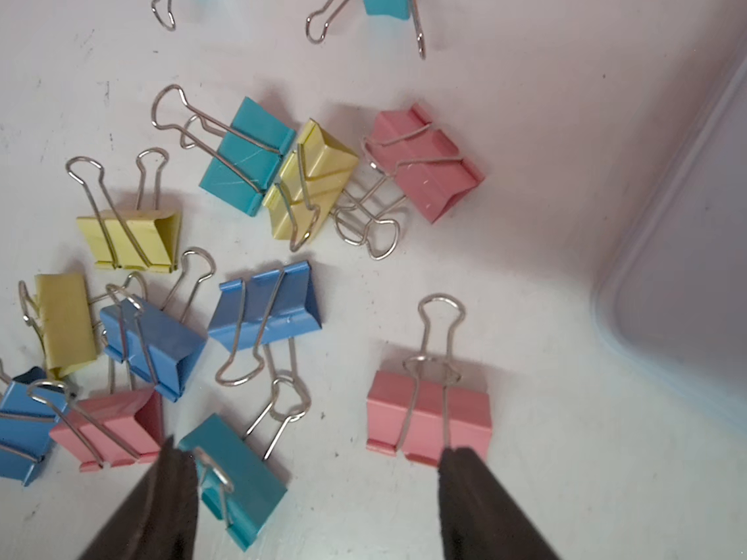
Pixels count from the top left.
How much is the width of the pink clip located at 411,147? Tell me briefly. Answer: Around 3.1 cm, I'd say.
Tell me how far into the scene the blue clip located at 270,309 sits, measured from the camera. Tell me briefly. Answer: It's 21.5 cm away.
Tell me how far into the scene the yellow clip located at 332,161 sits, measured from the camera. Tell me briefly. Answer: Maybe 21.8 cm.
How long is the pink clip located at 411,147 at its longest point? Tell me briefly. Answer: It's 5.4 cm long.
